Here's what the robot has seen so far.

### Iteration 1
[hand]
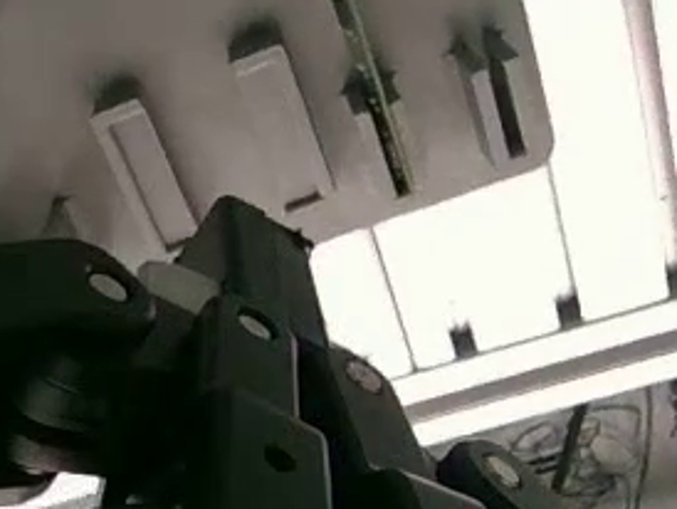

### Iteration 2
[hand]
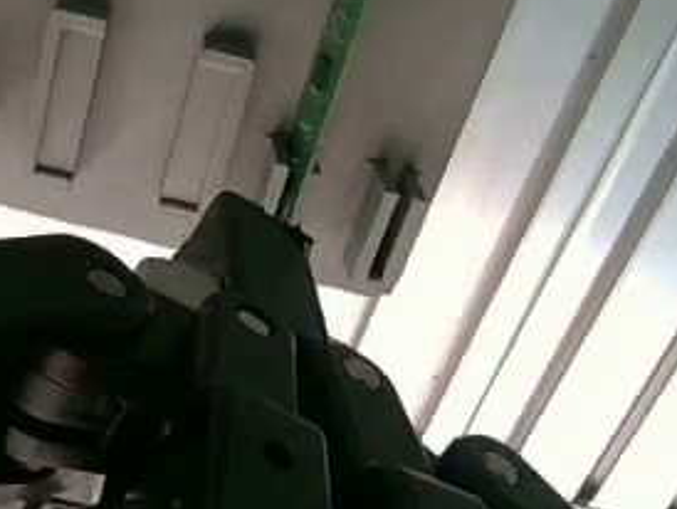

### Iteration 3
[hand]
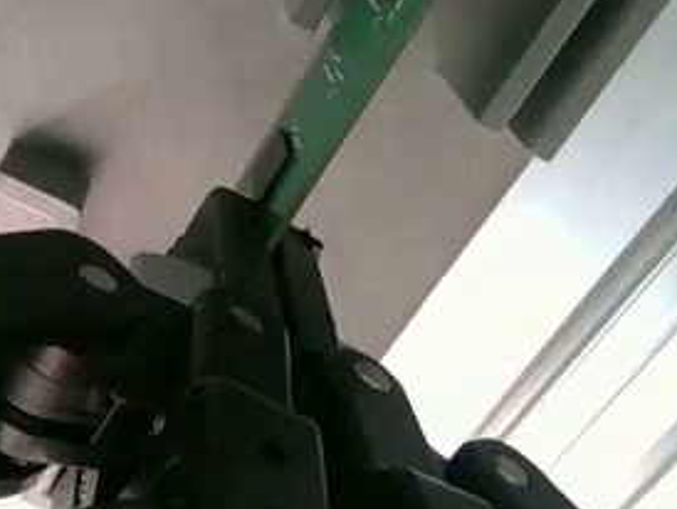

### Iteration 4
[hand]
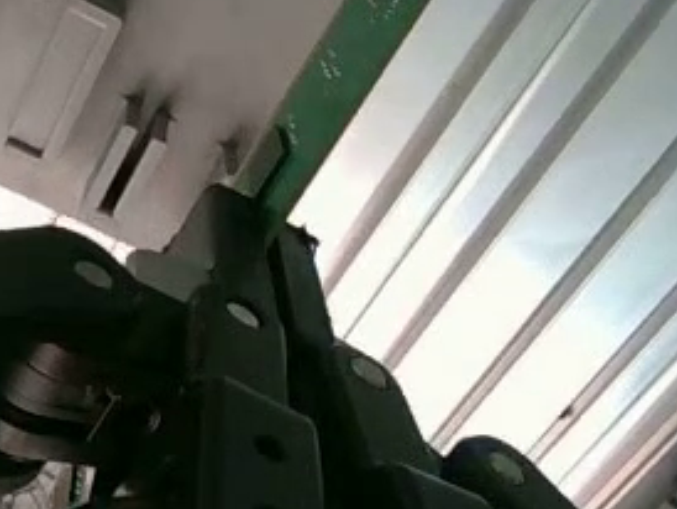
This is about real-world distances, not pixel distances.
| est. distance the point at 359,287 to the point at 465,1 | 11 cm |
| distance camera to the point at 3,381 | 11 cm |
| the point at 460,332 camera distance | 39 cm |
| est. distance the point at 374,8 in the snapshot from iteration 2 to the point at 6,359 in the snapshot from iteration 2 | 23 cm |
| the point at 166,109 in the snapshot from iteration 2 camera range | 32 cm |
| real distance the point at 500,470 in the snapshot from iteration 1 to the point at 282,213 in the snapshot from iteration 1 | 21 cm |
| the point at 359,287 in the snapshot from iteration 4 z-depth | 37 cm |
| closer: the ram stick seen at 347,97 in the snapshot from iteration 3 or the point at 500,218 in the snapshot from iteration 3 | the ram stick seen at 347,97 in the snapshot from iteration 3 |
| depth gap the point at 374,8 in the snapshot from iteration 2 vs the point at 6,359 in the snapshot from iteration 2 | 21 cm |
